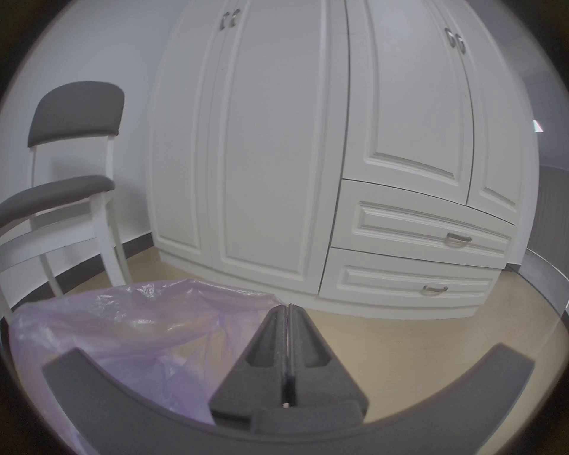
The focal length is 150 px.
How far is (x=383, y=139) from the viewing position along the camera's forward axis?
301 mm

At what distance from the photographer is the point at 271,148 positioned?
0.37 m

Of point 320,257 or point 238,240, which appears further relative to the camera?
point 238,240

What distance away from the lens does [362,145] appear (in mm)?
318

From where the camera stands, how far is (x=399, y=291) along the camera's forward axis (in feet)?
1.31

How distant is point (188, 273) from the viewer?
2.043ft

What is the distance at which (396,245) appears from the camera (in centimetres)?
35.7

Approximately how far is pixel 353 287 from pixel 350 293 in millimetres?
23

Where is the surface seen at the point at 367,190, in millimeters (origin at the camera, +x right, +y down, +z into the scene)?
(206, -92, 343)

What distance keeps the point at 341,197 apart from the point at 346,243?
12.3 centimetres

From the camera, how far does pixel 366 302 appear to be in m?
0.43

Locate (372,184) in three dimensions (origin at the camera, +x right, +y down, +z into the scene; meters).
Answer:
(0.217, -0.106, 0.335)

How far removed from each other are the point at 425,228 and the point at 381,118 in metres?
0.31

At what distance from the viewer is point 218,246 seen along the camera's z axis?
51.2 centimetres

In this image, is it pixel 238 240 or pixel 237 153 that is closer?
pixel 237 153

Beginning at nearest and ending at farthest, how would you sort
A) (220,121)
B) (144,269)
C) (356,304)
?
(220,121), (356,304), (144,269)

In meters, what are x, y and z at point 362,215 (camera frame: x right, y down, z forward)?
(0.199, -0.033, 0.363)

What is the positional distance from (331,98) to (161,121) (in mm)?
621

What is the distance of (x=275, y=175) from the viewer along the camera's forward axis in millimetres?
394

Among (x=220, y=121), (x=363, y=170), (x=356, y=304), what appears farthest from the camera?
(x=356, y=304)

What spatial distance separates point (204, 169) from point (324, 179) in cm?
36.6

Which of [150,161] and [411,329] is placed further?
[150,161]

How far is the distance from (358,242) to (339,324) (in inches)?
11.48
